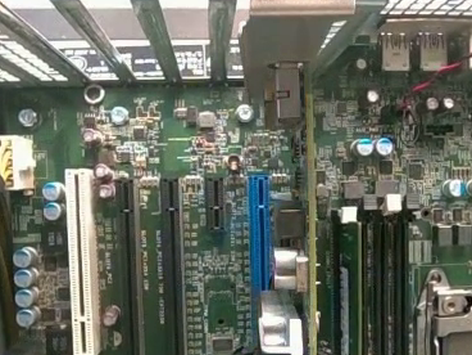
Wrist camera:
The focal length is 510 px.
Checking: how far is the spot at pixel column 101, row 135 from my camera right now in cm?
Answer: approximately 23.9cm
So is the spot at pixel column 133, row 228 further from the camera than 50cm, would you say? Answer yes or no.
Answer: no
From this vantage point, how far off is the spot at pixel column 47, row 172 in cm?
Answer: approximately 23.9cm
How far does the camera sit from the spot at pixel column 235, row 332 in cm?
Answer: approximately 24.1cm
